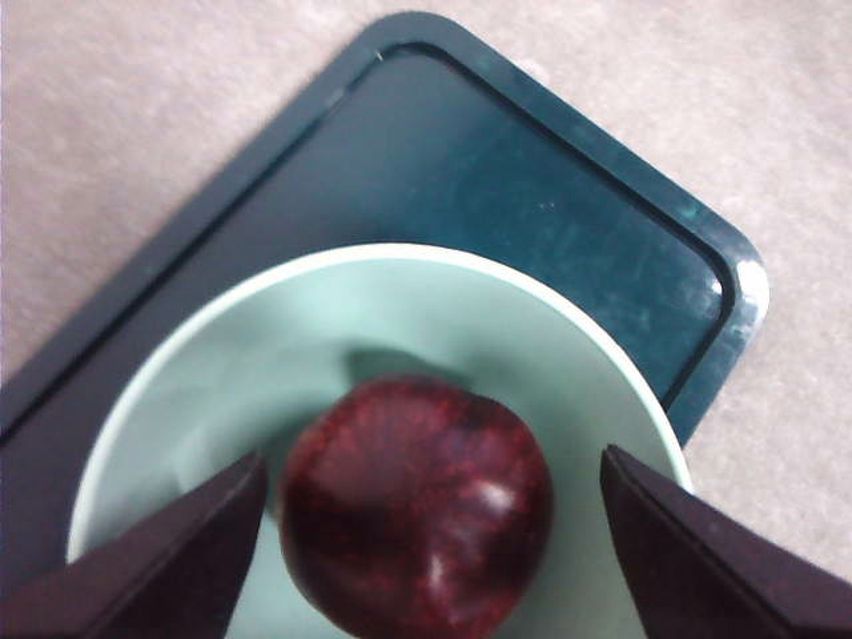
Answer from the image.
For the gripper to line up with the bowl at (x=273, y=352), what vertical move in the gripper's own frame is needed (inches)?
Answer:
Up: 0.4 inches
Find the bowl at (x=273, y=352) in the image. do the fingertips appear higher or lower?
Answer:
Lower
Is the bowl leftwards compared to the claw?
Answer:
Yes
